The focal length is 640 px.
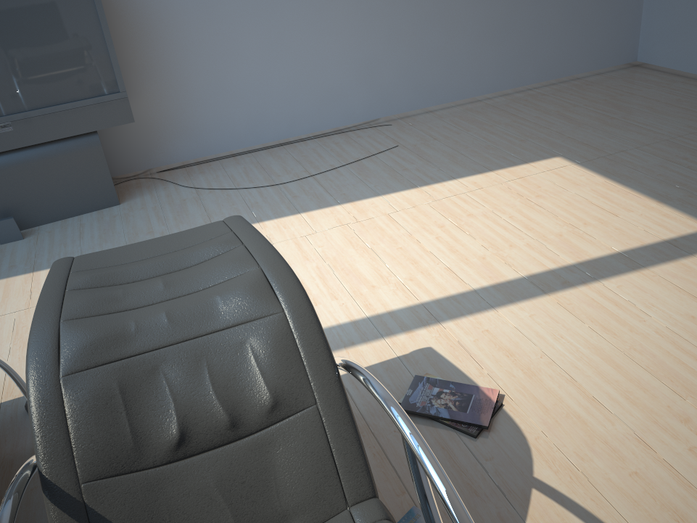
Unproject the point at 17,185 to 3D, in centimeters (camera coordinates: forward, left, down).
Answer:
(394, 202, -47)

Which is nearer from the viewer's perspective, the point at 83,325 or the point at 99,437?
the point at 99,437

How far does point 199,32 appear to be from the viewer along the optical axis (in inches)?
174

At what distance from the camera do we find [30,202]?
400cm

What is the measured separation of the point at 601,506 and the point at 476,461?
1.25ft

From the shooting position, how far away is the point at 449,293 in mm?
2885

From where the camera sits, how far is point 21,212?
4008 mm

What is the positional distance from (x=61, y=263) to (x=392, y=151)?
2.95 meters

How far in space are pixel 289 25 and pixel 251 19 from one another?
0.28 meters

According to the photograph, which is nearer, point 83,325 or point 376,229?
point 83,325

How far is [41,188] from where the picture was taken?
4.01 m

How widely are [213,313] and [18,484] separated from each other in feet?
1.93

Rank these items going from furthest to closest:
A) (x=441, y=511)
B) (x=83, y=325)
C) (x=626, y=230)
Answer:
(x=626, y=230), (x=441, y=511), (x=83, y=325)

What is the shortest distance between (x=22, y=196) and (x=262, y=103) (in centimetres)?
176

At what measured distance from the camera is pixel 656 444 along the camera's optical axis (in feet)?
6.57

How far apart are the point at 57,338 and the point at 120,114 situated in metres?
2.80

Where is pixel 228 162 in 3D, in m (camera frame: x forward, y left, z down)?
(4.74, 0.89, -0.73)

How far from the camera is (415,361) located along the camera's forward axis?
8.17ft

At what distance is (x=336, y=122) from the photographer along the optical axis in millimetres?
5056

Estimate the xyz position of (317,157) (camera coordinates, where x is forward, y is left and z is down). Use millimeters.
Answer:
(4630, 224, -746)

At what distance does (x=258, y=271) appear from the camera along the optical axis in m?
1.78

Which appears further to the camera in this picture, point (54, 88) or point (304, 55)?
point (304, 55)

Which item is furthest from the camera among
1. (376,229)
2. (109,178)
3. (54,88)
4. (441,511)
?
(109,178)
